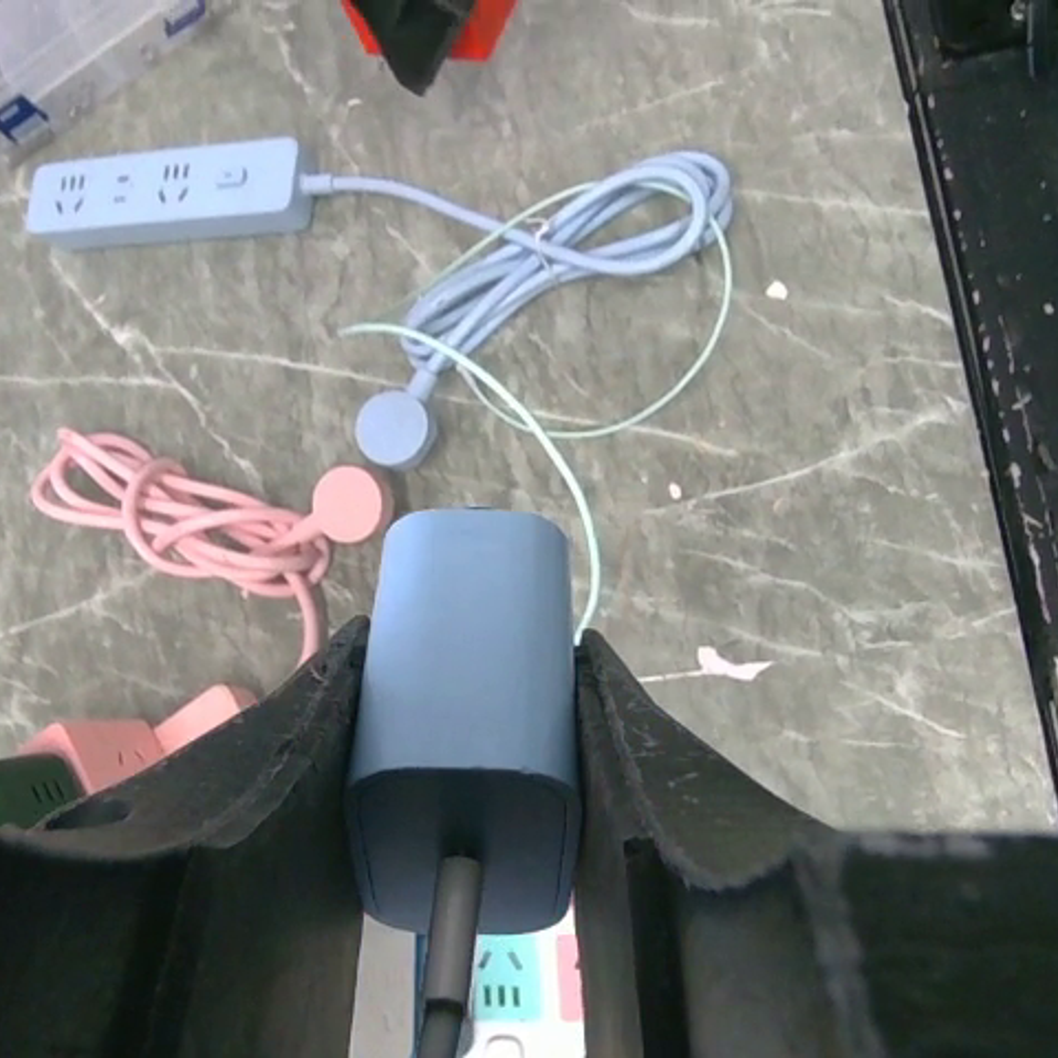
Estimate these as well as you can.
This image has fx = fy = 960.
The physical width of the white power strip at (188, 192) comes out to 1.9 in.
